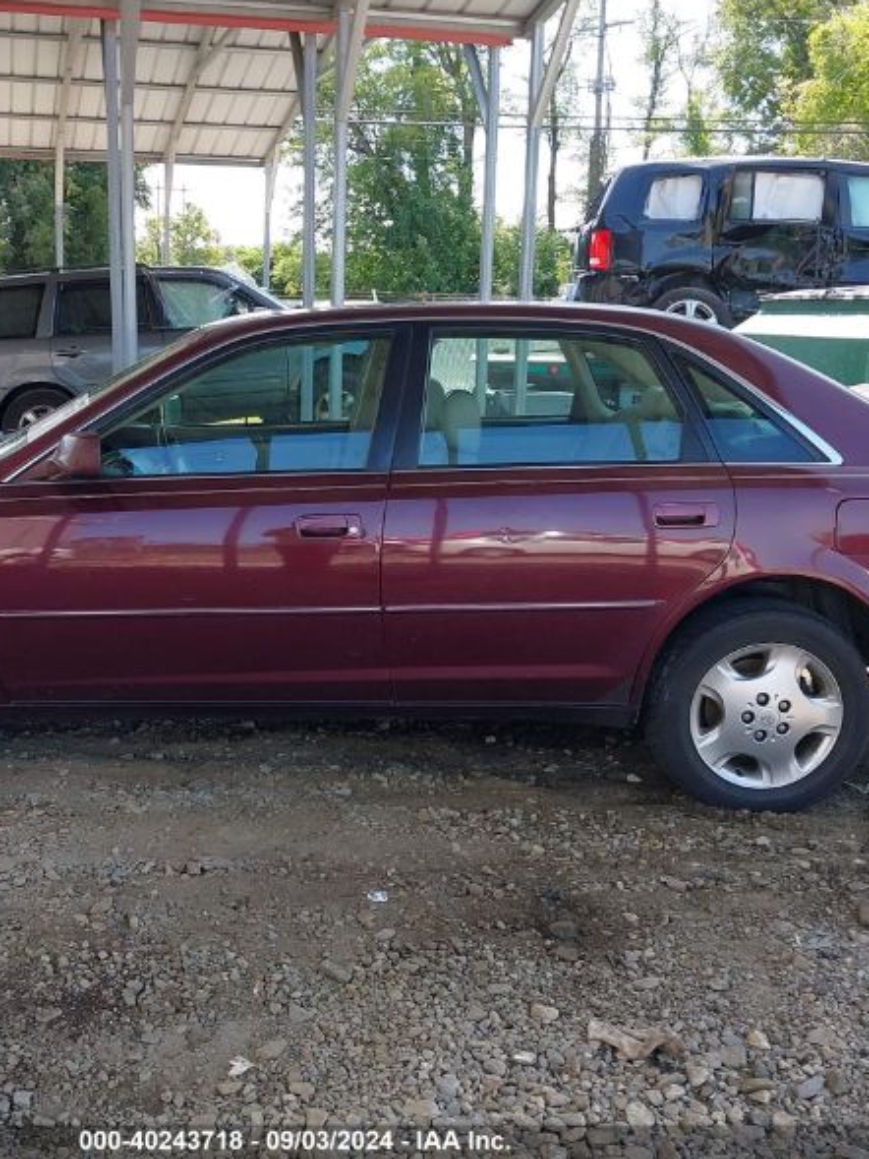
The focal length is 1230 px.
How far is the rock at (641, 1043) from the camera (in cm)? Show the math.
Edge pixels: (587, 1037), (684, 1049)
True size ~ 22.3 cm
Size in pixels = sqrt((684 - 587)**2 + (1049 - 1037)**2) = 98 px
Distance from the camera = focal length * true size / size in pixels = 1230 * 22.3 / 98 = 279.9 cm
